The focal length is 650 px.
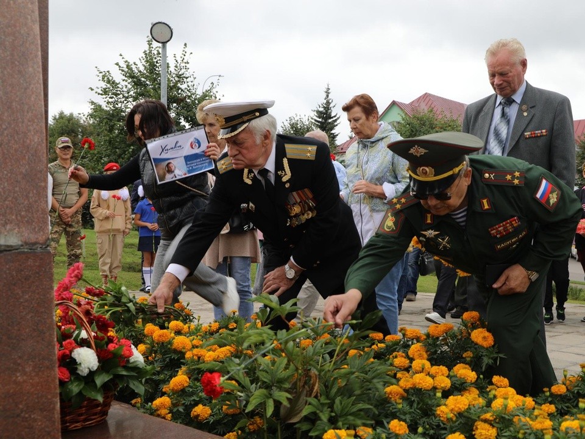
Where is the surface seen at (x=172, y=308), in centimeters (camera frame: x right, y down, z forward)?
(-72, 53, 390)

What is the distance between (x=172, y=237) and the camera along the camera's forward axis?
16.7 ft

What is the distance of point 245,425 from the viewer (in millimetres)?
2576

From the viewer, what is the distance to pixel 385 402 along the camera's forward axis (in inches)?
106

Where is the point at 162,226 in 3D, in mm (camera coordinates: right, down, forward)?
(-1022, 55, 5090)

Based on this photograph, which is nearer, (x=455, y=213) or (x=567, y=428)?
(x=567, y=428)

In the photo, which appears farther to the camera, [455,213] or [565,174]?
[565,174]

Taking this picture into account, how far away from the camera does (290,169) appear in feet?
12.3

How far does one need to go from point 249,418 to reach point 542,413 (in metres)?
1.13

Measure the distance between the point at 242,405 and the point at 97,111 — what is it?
22019 millimetres

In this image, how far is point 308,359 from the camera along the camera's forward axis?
2.64 meters

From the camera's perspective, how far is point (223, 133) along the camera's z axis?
11.9 ft

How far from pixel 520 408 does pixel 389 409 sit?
51cm

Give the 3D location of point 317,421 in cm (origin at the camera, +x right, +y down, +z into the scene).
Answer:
(9, 75, 242)

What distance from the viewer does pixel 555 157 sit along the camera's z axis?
4297 mm

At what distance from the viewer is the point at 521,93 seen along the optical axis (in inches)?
177

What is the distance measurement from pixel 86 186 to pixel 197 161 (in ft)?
2.93

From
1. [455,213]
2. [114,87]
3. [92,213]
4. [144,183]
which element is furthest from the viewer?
[114,87]

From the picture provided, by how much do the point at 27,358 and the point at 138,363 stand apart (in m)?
0.89

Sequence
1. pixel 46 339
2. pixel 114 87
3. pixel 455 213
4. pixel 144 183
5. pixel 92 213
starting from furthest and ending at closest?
pixel 114 87 > pixel 92 213 > pixel 144 183 > pixel 455 213 > pixel 46 339

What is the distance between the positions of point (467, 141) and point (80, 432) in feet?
6.83

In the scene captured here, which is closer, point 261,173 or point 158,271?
point 261,173

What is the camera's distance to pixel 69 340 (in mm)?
2572
